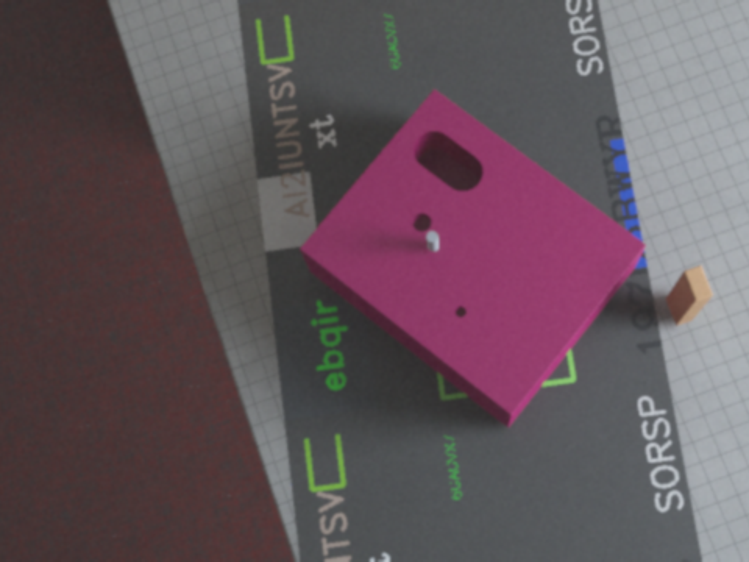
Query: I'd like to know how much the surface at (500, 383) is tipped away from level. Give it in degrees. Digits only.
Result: 0
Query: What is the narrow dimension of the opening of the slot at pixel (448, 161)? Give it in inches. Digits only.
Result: 1.3
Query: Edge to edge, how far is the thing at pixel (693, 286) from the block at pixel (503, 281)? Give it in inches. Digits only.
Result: 1.4
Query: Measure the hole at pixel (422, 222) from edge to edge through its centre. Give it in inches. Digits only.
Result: 0.6
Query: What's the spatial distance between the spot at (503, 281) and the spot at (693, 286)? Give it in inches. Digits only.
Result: 5.6
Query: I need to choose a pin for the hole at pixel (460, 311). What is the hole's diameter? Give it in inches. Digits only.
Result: 0.3
